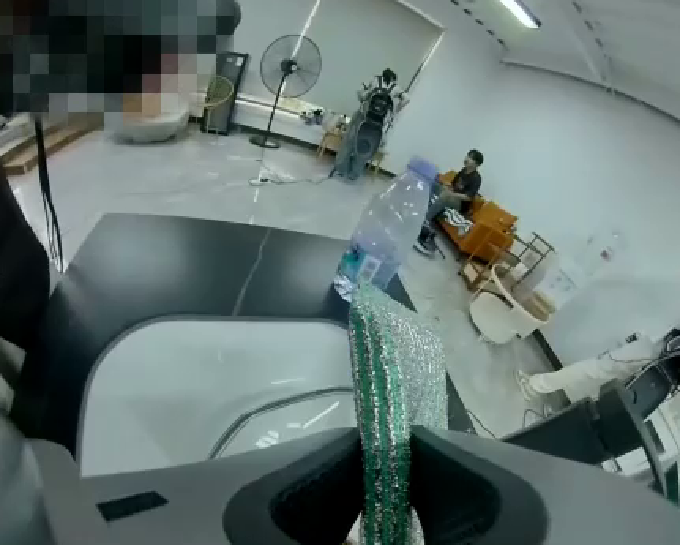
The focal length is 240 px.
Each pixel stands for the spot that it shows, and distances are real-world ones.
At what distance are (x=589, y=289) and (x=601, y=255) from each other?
0.425 m

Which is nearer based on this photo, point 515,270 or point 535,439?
point 535,439

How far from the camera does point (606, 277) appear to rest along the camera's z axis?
1.329 metres

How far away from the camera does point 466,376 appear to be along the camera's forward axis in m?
1.274

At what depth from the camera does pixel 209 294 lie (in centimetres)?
26.5

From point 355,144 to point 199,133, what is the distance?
82.16 inches

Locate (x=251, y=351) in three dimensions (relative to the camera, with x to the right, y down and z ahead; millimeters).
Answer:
(-104, 87, 264)

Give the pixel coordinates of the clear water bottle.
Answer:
(381, 239)

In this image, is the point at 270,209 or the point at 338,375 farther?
the point at 270,209

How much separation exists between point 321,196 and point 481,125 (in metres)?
2.702

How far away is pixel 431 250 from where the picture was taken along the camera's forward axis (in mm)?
2284

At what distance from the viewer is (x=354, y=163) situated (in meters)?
2.953

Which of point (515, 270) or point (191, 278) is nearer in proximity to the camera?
point (191, 278)

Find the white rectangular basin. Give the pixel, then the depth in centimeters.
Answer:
(193, 367), 23.6 centimeters

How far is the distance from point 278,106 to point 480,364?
411.2 cm

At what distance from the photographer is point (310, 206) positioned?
230.2cm

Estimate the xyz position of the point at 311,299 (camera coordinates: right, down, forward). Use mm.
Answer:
(-37, 34, 310)

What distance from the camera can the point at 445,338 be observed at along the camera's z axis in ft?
4.844

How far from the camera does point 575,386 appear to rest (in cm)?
103.1
